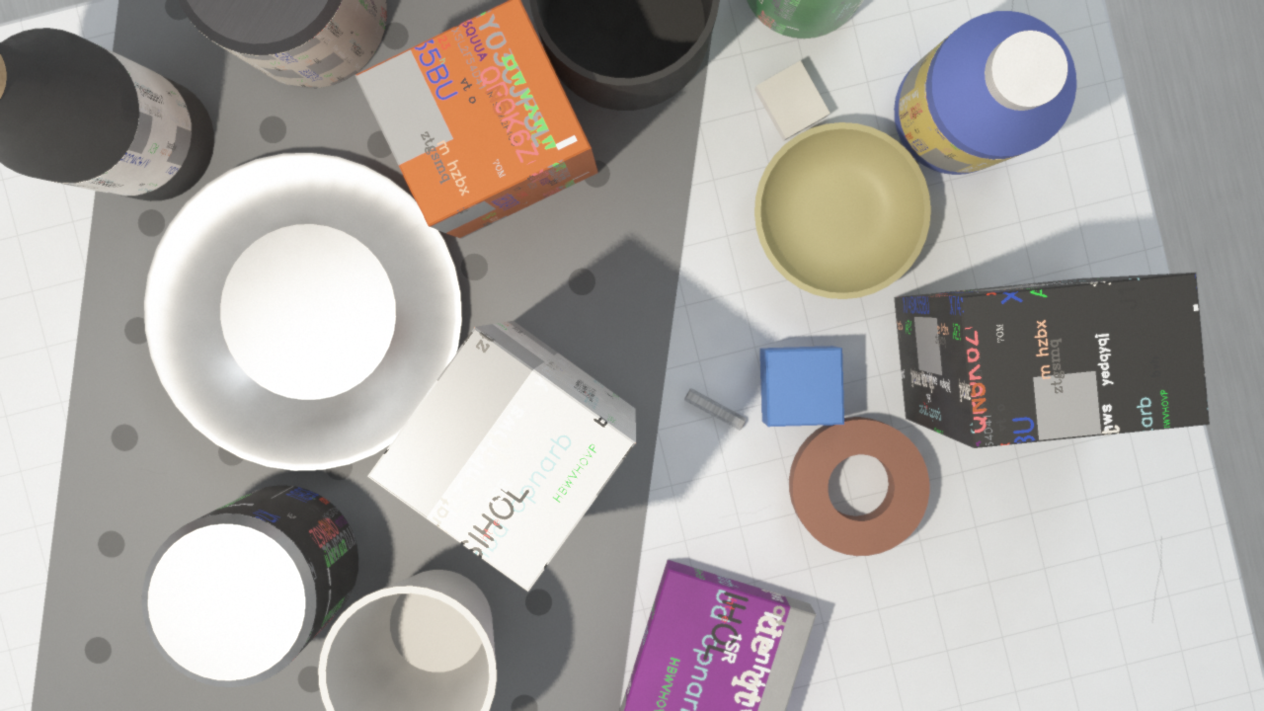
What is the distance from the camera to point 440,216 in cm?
63.4

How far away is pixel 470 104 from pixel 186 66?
0.198m

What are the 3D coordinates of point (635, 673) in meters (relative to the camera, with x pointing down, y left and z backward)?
(0.151, -0.002, -0.737)

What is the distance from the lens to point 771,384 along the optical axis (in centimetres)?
72.6

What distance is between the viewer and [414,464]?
577 mm

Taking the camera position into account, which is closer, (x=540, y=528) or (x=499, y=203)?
(x=540, y=528)

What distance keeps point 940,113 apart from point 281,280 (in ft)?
1.059

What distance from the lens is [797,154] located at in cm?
74.4

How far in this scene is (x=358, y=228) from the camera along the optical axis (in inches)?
29.59

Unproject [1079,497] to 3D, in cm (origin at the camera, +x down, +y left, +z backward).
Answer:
(7.0, -22.0, -76.3)

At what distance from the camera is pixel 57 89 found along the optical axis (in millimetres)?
584

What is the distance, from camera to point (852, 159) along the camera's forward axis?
752mm

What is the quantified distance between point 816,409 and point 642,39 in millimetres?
197

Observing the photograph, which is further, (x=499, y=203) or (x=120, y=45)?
(x=120, y=45)

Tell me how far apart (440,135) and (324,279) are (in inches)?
5.94

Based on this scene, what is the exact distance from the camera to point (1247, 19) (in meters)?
1.542

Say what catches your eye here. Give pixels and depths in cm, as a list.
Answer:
- bottle (986, 94): 63.6 cm
- cup (412, 649): 76.1 cm

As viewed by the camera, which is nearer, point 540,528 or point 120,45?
point 540,528
